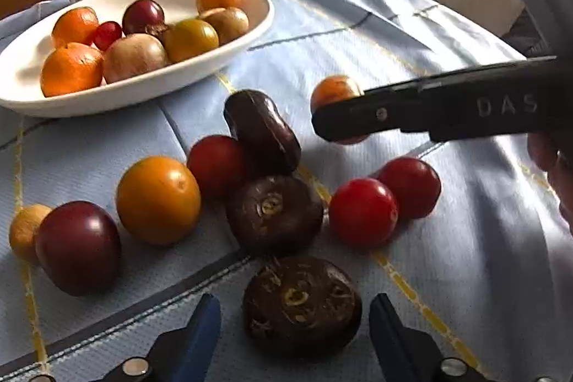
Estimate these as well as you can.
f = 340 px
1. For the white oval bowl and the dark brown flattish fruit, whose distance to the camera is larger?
The white oval bowl is further.
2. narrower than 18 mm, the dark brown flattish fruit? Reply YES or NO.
NO
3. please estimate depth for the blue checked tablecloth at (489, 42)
It's 329 mm away.
